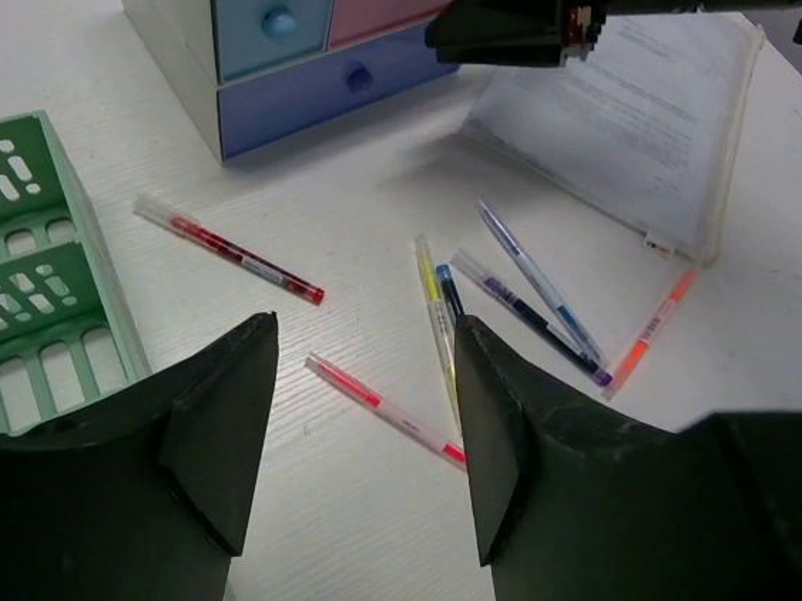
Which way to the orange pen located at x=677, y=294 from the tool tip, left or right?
right
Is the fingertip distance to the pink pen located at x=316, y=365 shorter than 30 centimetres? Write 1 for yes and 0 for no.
1
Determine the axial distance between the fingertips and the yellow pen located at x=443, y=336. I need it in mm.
120 millimetres
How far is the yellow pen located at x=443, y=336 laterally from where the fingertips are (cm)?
right 4.5 centimetres
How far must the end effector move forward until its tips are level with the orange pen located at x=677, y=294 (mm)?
180 millimetres
